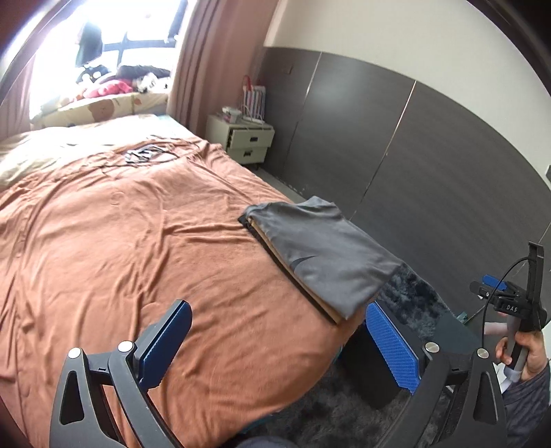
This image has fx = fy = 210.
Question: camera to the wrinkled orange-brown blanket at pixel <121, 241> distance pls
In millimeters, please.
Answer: about 379 millimeters

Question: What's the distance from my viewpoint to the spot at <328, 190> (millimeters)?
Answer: about 1440 millimeters

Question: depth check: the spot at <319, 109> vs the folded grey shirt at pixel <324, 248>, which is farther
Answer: the spot at <319, 109>

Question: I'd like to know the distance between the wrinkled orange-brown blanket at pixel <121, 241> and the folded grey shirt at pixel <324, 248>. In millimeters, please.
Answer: about 458 millimeters

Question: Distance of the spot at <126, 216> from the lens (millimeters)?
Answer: about 441 millimeters

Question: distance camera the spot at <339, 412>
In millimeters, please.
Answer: about 547 millimeters

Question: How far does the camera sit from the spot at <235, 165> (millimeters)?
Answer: about 793 millimeters

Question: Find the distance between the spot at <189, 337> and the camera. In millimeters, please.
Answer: about 290 millimeters

